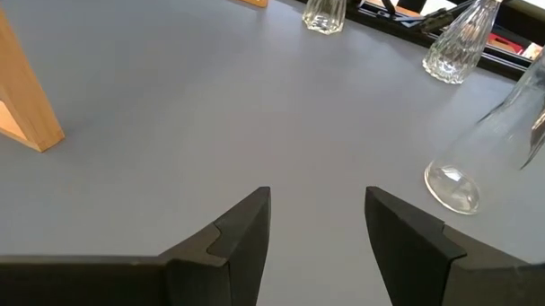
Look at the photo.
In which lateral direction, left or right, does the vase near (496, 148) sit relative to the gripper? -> right
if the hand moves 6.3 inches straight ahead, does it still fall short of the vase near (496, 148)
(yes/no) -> no
